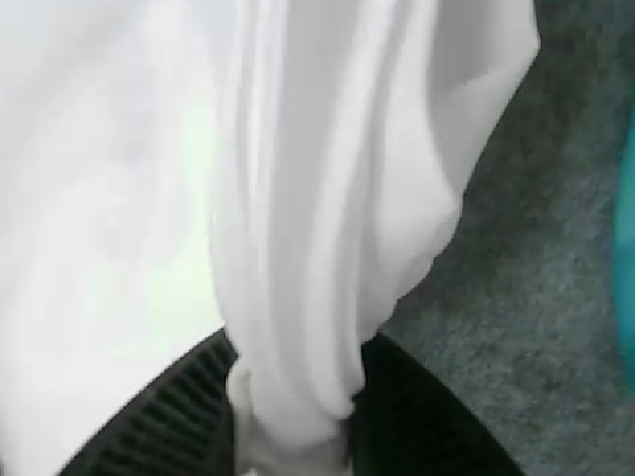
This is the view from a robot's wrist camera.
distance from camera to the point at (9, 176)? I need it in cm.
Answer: That's 17.6 centimeters.
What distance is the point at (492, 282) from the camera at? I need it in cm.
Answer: It's about 17.8 centimeters away.
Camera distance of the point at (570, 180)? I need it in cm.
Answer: Somewhere near 16.6 centimeters.
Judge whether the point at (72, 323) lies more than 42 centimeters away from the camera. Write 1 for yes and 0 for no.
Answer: 0
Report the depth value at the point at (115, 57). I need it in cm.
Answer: Somewhere near 16.3 centimeters.
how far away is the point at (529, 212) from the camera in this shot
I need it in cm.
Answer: Its depth is about 17.0 centimeters.
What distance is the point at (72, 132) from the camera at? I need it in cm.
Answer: It's 17.1 centimeters away.
